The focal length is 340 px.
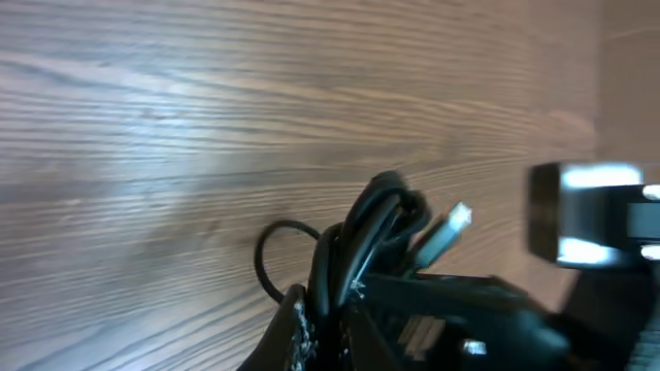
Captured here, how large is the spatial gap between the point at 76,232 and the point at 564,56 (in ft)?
2.462

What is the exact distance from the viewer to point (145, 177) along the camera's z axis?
222mm

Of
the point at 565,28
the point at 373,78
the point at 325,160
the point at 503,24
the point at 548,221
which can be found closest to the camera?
the point at 548,221

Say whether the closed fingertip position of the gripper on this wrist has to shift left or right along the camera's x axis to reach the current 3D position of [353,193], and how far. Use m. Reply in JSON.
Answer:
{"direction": "right", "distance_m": 0.022}

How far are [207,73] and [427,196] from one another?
26.8 centimetres

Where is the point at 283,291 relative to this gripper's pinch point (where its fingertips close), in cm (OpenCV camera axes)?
(-4.0, 5.6, 19.0)

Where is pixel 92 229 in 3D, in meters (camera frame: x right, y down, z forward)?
(-0.148, 0.027, 0.206)

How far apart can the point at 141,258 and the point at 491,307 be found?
0.210 m

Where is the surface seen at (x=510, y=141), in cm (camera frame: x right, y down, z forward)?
(26.8, -6.6, 49.8)

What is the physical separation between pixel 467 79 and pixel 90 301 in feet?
1.462

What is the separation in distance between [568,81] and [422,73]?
418 millimetres

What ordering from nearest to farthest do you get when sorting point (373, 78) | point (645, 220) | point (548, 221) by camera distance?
1. point (645, 220)
2. point (548, 221)
3. point (373, 78)

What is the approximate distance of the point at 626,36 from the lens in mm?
668

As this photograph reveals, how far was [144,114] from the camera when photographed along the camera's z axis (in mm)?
220

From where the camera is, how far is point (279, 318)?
0.236 ft

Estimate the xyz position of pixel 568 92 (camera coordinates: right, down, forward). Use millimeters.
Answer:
(441, -175, 617)

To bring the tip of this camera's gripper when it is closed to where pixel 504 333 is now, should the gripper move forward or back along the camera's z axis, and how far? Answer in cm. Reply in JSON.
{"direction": "forward", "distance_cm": 2.3}

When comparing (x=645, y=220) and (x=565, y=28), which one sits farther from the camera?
(x=565, y=28)

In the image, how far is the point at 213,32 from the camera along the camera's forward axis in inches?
9.56

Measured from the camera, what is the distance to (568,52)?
61.0 cm

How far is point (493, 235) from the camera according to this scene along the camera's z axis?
1.580 feet

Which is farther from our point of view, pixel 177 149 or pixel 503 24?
pixel 503 24

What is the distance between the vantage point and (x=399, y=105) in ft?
1.176

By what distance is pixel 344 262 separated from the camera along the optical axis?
92mm

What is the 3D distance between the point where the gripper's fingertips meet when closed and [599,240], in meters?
0.099

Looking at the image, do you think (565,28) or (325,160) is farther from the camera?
(565,28)

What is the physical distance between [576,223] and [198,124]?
0.227 m
